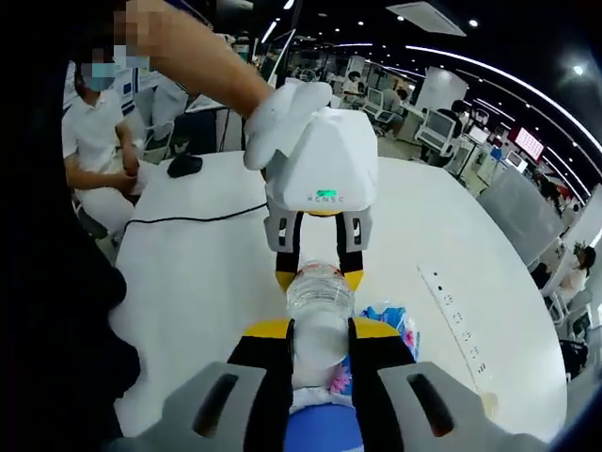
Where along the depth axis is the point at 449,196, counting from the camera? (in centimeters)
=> 63.8 centimeters.
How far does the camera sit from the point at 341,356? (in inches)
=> I'd estimate 3.5 inches.
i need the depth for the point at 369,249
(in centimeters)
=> Somewhere near 36.7 centimeters.
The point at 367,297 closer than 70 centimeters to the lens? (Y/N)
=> Y.
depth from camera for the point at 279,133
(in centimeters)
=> Around 10.4 centimeters.
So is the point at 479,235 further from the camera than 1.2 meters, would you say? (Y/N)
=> N.
